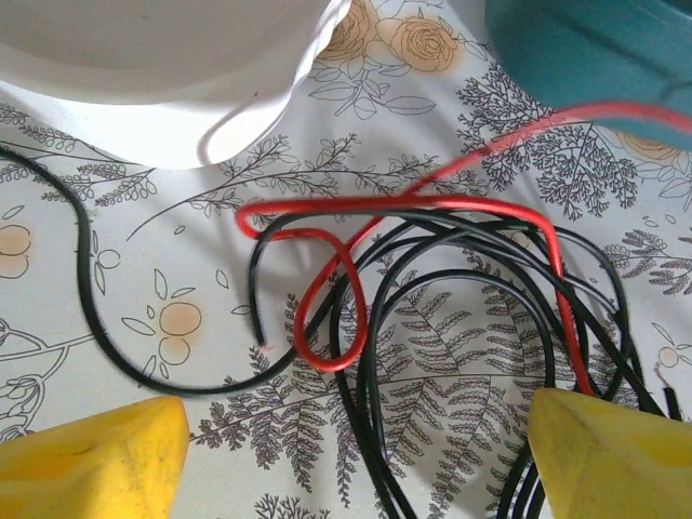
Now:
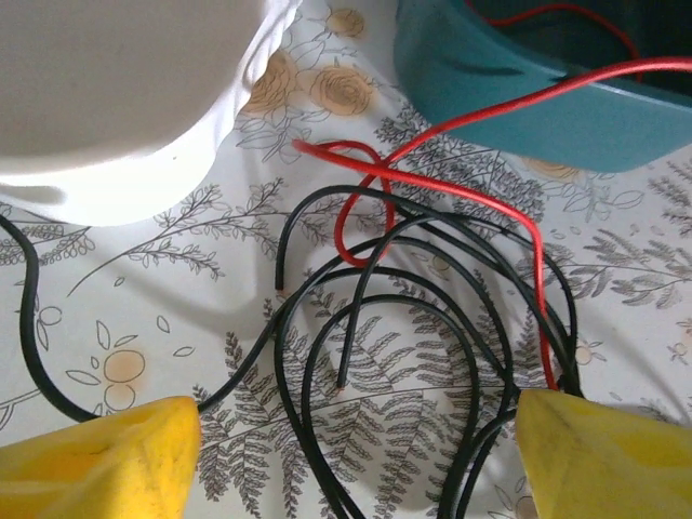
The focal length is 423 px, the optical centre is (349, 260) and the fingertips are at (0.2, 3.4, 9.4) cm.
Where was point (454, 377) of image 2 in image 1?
[525, 366]
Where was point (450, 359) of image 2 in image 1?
[522, 346]
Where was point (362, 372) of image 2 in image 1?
[428, 350]
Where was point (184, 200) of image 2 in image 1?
[251, 149]
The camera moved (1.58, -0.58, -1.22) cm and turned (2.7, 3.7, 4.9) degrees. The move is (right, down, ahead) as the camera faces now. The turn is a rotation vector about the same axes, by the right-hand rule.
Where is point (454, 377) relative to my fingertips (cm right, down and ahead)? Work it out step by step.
In image 1: (525, 366)
Lens distortion: small
Without the rotation = (525, 366) rotated by (-2.7, -3.7, -4.9) degrees = (505, 370)
Disparity in x = 505 - 454 = 51 px
Pixels from centre = 505 - 349 = 156 px
Depth = (focal length * move right - pixels from centre * move ahead) / disparity = (423 * 1.58 - 156 * (-1.22)) / 51 = (668.34 - (-190.32)) / 51 = 858.66 / 51 = 16.8 cm
Right of the camera = (x - centre x) * depth / focal length = (454 - 349) * 16.8 / 423 = 4.2 cm
Down from the camera = (y - centre y) * depth / focal length = (377 - 260) * 16.8 / 423 = 4.6 cm
From the fingertips = (right, down, depth) - fingertips = (4.2, 4.6, 16.8) - (0.2, 3.4, 9.4) = (4.0, 1.2, 7.4) cm
Would the fingertips close on that exact spot? no
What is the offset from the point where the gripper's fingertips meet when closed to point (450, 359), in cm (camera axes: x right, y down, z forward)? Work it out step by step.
In image 1: (522, 346)
Lens distortion: small
Without the rotation = (522, 346) rotated by (-2.7, -3.7, -4.9) degrees = (500, 351)
Disparity in x = 500 - 450 = 50 px
Pixels from centre = 500 - 349 = 151 px
Depth = (focal length * move right - pixels from centre * move ahead) / disparity = (423 * 1.58 - 151 * (-1.22)) / 50 = (668.34 - (-184.22)) / 50 = 852.56 / 50 = 17.1 cm
Right of the camera = (x - centre x) * depth / focal length = (450 - 349) * 17.1 / 423 = 4.1 cm
Down from the camera = (y - centre y) * depth / focal length = (359 - 260) * 17.1 / 423 = 4.0 cm
From the fingertips = (right, down, depth) - fingertips = (4.1, 4.0, 17.1) - (0.2, 3.4, 9.4) = (3.9, 0.6, 7.7) cm
Would the fingertips close on that exact spot? no
